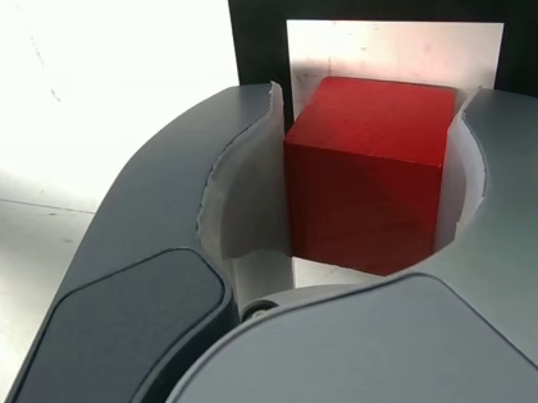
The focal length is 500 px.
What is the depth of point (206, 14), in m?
0.158
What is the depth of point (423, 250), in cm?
12.2
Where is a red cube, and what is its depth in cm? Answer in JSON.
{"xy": [366, 173], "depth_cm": 11.9}
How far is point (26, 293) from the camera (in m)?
0.282
